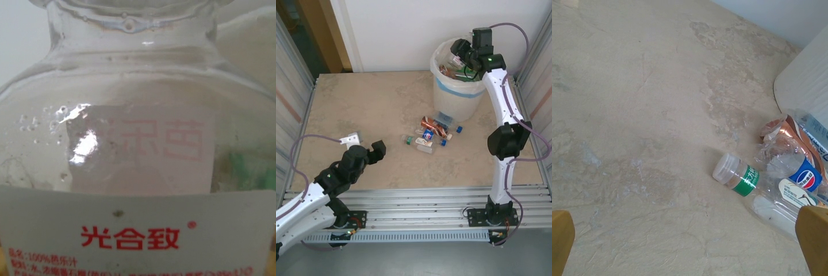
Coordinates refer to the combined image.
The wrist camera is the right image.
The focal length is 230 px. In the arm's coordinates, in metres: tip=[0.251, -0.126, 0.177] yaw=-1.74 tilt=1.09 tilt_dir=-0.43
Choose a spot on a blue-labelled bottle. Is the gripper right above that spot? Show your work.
Blue-labelled bottle: pixel (801, 175)
Going straight down, the gripper lands at: (607, 253)
Offset right in the picture ~ 0.228 m
Offset up in the picture ~ 0.101 m
Picture right, in the arm's axes = (cos(yaw), sin(yaw)) = (cos(-1.74), sin(-1.74)) = (-0.168, -0.986)
Picture up, in the arm's axes = (-sin(yaw), cos(yaw)) = (0.986, -0.168)
Move = offset right * picture right + offset up * picture up = 0.228 * (-0.168, -0.986) + 0.101 * (0.986, -0.168) = (0.061, -0.242) m
Goal = tip + move = (0.251, -0.126) + (0.061, -0.242) = (0.312, -0.368) m
Distance to move = sqrt(0.061**2 + (-0.242)**2) = 0.250 m
Lined up (within 0.02 m)? 0.250 >= 0.02, so no
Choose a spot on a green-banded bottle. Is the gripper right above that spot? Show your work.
Green-banded bottle: pixel (740, 175)
Going straight down, the gripper lands at: (607, 253)
Offset right in the picture ~ 0.141 m
Offset up in the picture ~ 0.092 m
Picture right, in the arm's axes = (cos(yaw), sin(yaw)) = (cos(-1.74), sin(-1.74)) = (-0.168, -0.986)
Picture up, in the arm's axes = (-sin(yaw), cos(yaw)) = (0.986, -0.168)
Move = offset right * picture right + offset up * picture up = 0.141 * (-0.168, -0.986) + 0.092 * (0.986, -0.168) = (0.067, -0.154) m
Goal = tip + move = (0.251, -0.126) + (0.067, -0.154) = (0.318, -0.280) m
Distance to move = sqrt(0.067**2 + (-0.154)**2) = 0.168 m
Lined up (within 0.02 m)? 0.168 >= 0.02, so no
